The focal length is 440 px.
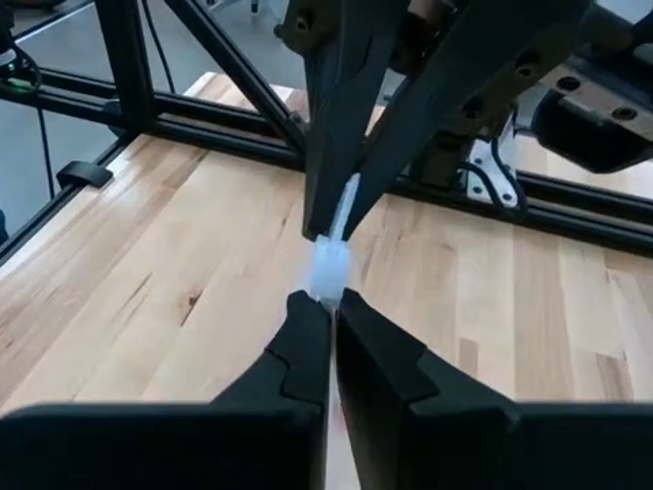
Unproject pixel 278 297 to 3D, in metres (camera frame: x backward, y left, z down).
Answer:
(-0.387, 0.043, 0.046)

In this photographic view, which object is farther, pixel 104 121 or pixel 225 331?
pixel 104 121

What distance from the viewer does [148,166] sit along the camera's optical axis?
49.5 centimetres

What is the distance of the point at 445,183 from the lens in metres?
0.480

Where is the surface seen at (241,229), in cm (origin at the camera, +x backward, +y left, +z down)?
(-44.0, 8.6, -1.6)

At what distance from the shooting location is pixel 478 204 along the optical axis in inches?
18.99

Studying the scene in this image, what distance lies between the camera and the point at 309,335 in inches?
3.16

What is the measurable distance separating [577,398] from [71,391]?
38.0cm

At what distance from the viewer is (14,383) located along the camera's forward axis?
12.00 inches

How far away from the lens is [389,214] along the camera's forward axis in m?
0.479

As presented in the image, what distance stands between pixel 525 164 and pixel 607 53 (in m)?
0.450

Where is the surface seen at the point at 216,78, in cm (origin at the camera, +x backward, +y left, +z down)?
(-65.0, 16.5, -25.1)

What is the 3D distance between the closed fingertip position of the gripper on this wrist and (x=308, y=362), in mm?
40

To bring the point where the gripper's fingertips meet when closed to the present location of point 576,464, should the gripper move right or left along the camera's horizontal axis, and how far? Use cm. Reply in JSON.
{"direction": "right", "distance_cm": 2.0}

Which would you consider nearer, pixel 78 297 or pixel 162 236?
pixel 78 297

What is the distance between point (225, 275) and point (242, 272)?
0.054 ft

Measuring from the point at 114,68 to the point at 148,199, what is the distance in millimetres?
162

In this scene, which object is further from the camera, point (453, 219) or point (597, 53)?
point (453, 219)

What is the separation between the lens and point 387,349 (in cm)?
7.6

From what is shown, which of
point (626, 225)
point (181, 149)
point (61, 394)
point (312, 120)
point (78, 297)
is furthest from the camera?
point (181, 149)

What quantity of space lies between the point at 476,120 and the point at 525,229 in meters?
0.370

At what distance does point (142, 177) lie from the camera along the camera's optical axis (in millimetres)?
480

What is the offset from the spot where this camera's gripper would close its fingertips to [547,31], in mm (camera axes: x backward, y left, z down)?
(-4, -55, -71)

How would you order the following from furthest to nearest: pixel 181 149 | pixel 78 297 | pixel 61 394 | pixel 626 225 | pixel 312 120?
pixel 181 149, pixel 626 225, pixel 78 297, pixel 61 394, pixel 312 120

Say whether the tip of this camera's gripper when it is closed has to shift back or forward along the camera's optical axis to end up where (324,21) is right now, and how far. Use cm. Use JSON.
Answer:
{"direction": "forward", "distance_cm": 2.3}

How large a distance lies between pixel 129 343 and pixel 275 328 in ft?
0.385

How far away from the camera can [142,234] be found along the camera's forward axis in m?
0.421
